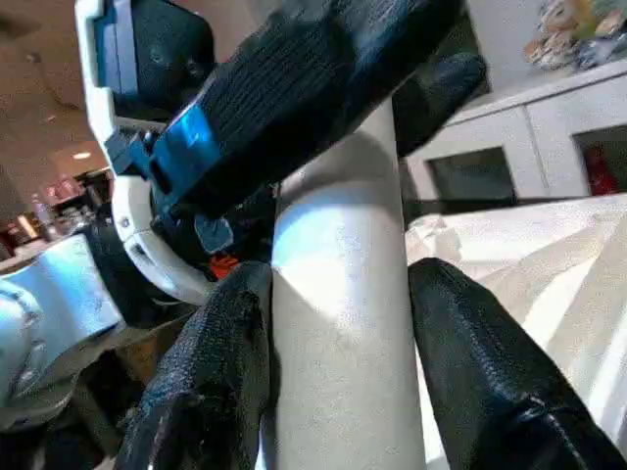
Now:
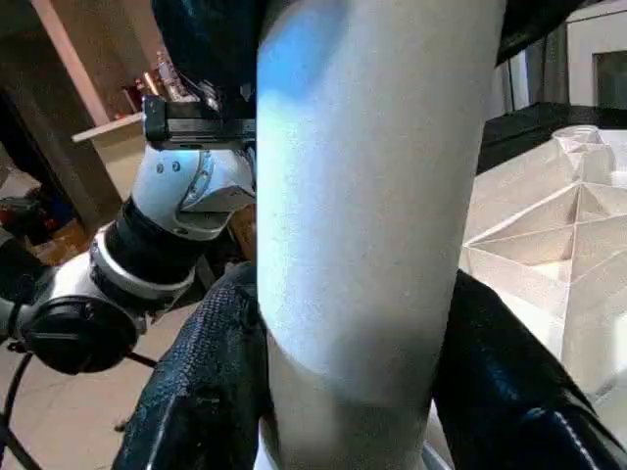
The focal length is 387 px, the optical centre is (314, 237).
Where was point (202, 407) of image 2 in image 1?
on the gripper
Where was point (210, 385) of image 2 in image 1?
on the gripper
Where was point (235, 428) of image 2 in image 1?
on the gripper
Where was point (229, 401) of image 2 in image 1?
on the gripper
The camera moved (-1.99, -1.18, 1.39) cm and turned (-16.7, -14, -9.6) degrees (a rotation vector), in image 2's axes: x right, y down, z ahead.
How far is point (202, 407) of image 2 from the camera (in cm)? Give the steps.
In image 1: it moves with the camera, so can't triangulate
Depth by eye ≈ 6.2 cm
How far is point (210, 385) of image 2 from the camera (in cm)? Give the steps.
In image 1: it moves with the camera, so can't triangulate
Depth by eye ≈ 6.5 cm
